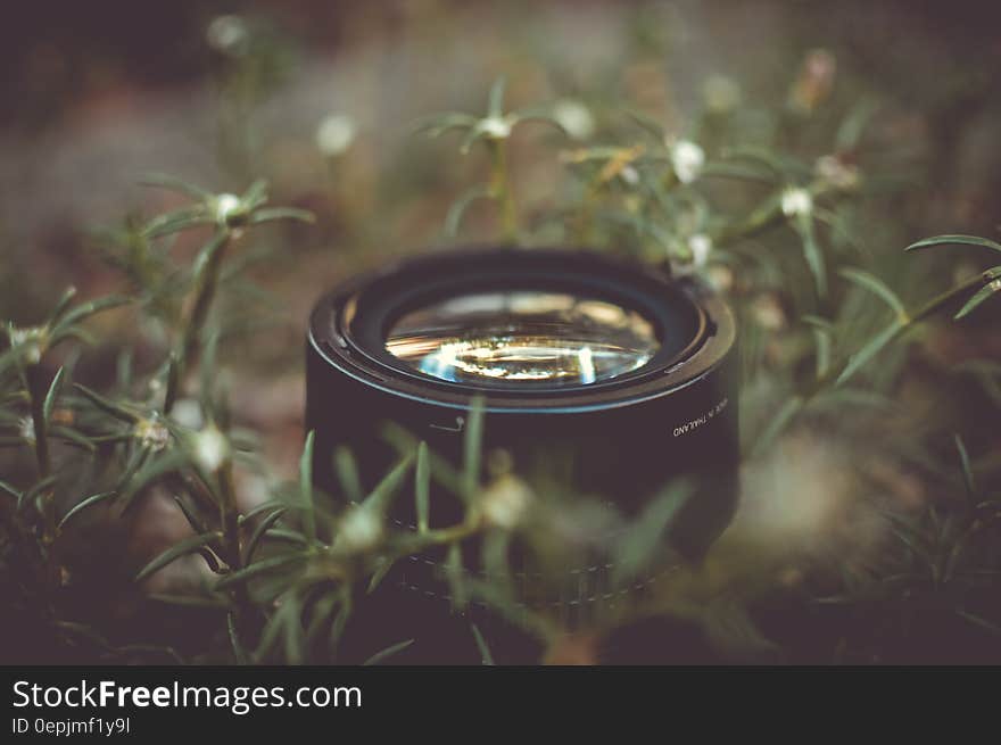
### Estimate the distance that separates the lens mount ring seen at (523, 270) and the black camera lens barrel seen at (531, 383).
Approximately 1.7 in

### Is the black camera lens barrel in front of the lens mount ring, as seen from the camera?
Yes

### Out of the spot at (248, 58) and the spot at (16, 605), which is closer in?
The spot at (16, 605)

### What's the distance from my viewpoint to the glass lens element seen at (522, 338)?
Approximately 9.2 in

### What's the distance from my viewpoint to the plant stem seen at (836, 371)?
Approximately 9.4 in

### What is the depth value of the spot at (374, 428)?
Approximately 8.2 in

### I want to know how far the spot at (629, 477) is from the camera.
Approximately 8.1 in

